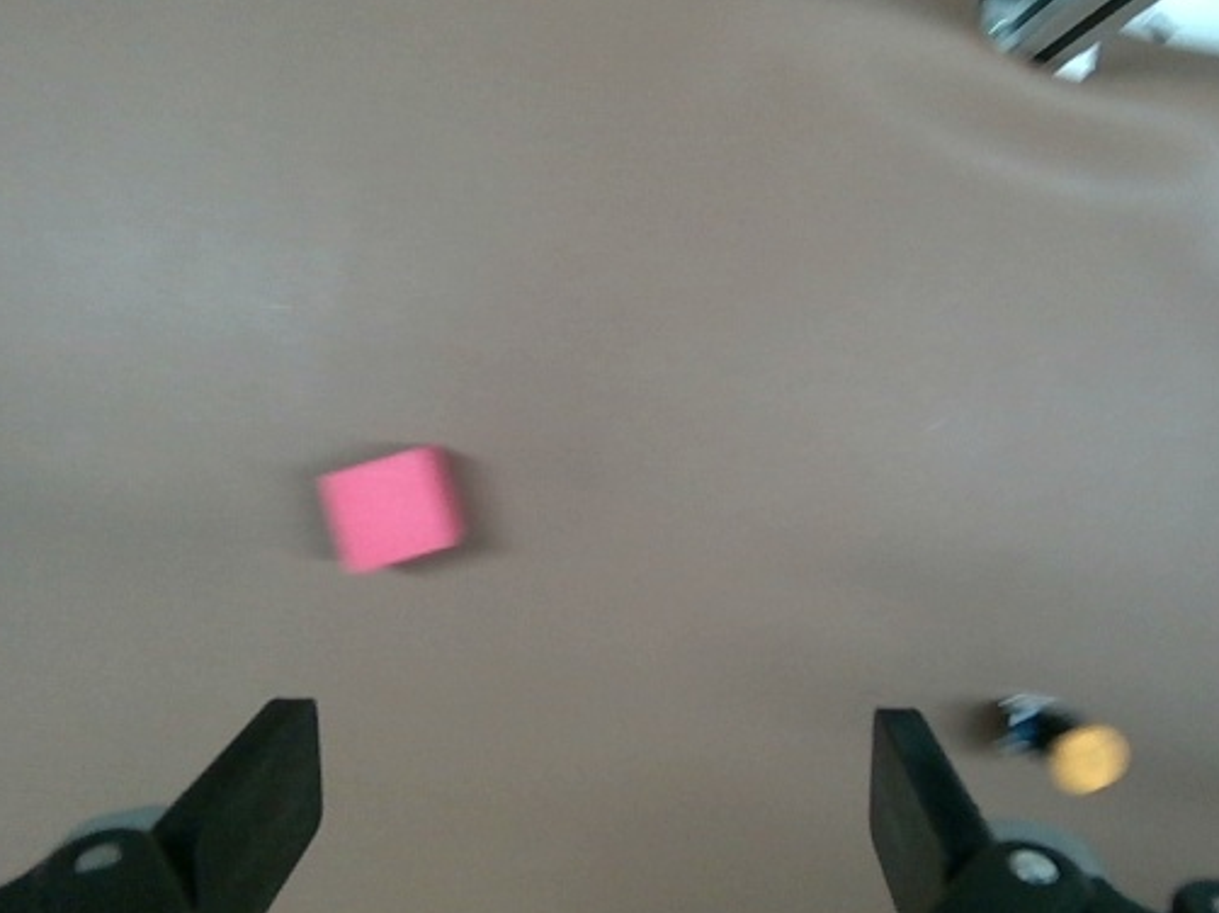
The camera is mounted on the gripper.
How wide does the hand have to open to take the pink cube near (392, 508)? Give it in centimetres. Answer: Approx. 7.4 centimetres.
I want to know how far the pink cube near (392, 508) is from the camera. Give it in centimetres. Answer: Approx. 54.7 centimetres.
